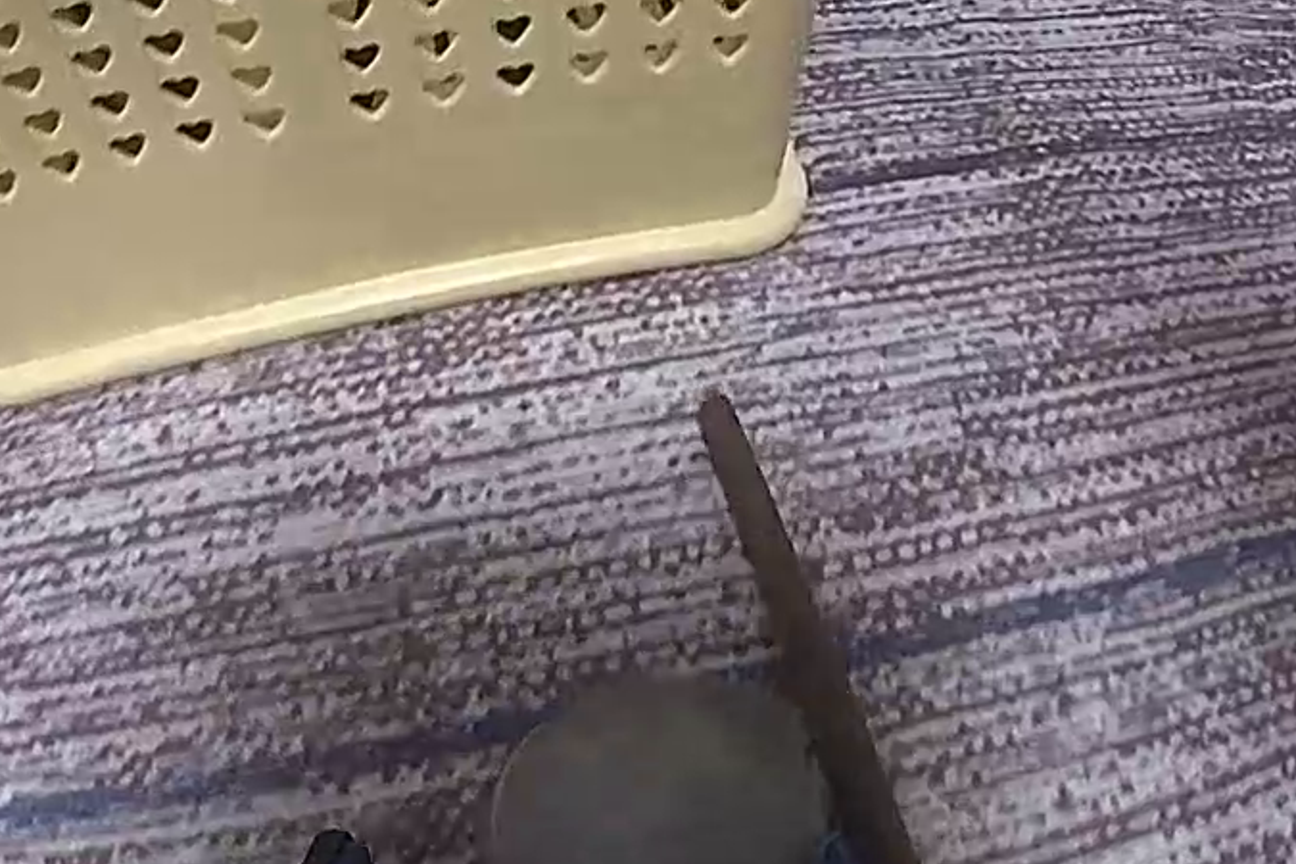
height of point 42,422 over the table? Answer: 0.0 inches
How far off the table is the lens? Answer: 5.0 inches
